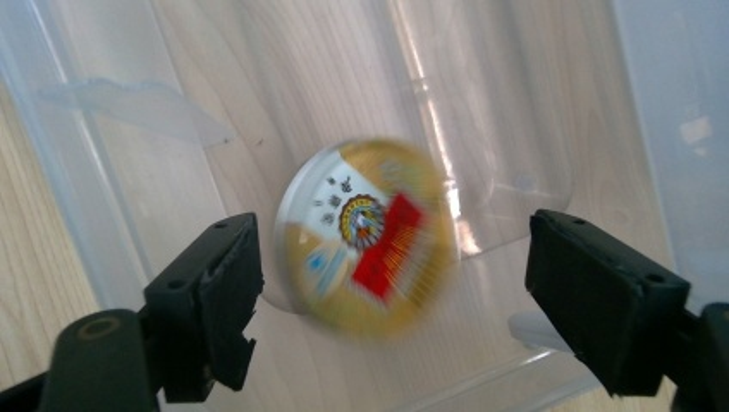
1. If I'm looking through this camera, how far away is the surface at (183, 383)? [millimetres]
67mm.
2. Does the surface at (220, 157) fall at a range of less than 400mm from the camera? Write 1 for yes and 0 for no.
1
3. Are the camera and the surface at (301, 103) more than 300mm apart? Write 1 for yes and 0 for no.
0
